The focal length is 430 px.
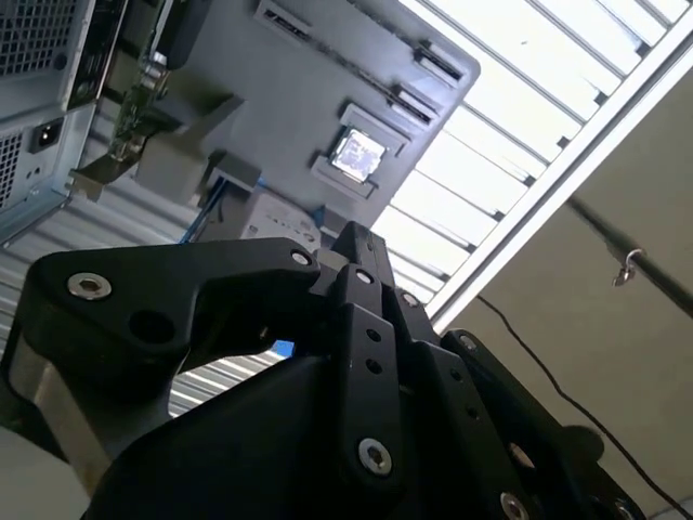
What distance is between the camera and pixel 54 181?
0.357m

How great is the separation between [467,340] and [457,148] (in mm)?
270

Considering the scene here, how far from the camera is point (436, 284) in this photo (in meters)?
0.426

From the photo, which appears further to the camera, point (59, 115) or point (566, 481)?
point (59, 115)

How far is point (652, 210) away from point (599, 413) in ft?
3.164

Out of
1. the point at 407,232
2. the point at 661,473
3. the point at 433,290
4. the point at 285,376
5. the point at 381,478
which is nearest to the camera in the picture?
the point at 381,478

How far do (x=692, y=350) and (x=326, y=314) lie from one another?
1972 mm

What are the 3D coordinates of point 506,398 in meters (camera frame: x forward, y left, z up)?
(0.099, -0.037, -0.032)

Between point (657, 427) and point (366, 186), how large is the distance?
2107 millimetres

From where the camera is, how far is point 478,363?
0.107 metres

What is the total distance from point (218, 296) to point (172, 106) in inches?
11.45

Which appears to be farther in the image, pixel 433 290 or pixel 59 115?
pixel 433 290

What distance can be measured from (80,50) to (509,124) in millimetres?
309

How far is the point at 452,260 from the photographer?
0.411 meters

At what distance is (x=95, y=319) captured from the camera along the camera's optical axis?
0.212 ft

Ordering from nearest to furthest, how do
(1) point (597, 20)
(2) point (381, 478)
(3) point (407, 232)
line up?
(2) point (381, 478) → (1) point (597, 20) → (3) point (407, 232)

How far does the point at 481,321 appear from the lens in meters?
1.497

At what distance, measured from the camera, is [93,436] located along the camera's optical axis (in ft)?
0.202

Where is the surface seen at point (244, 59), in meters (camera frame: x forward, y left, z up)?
(0.311, 0.074, 0.146)

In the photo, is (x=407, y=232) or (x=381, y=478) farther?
(x=407, y=232)

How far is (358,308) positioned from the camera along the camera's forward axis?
0.325ft

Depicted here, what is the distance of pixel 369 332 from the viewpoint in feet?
0.307

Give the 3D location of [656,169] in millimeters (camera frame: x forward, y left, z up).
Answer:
(1165, -855, 247)
